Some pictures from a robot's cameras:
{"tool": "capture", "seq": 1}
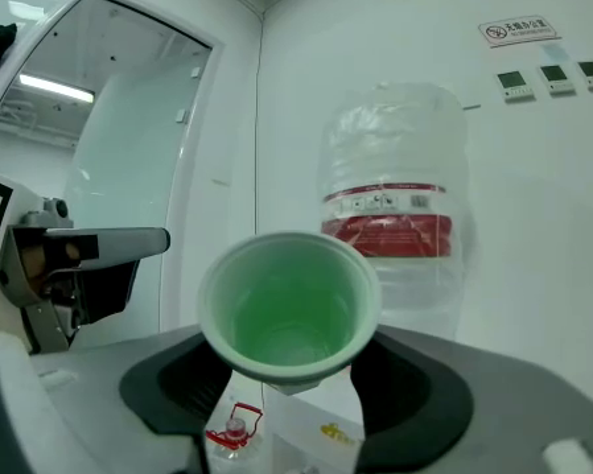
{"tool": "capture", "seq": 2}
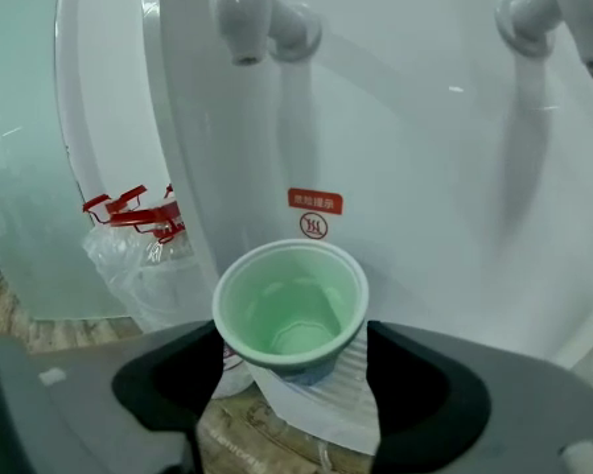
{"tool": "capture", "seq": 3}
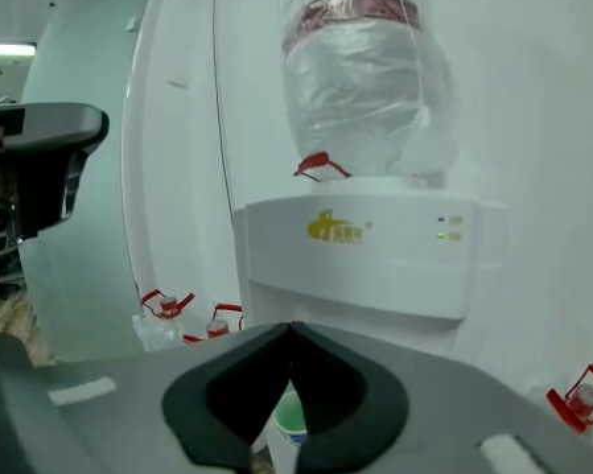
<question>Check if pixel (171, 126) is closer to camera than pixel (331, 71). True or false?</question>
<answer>False.</answer>
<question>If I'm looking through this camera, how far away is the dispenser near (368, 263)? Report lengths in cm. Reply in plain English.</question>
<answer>Roughly 18.2 cm.</answer>
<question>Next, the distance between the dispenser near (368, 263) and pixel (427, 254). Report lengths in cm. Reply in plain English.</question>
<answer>My estimate is 5.3 cm.</answer>
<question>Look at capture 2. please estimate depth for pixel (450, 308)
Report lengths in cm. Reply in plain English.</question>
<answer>10.5 cm from the camera.</answer>
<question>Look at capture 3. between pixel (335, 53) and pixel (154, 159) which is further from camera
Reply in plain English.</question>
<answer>Pixel (154, 159) is further away.</answer>
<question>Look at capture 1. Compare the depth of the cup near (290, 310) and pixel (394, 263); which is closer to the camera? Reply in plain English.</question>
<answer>The cup near (290, 310) is in front.</answer>
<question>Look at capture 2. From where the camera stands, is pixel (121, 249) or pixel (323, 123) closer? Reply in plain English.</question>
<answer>I'd say pixel (323, 123).</answer>
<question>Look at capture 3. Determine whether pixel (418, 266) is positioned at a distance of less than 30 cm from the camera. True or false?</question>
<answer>True.</answer>
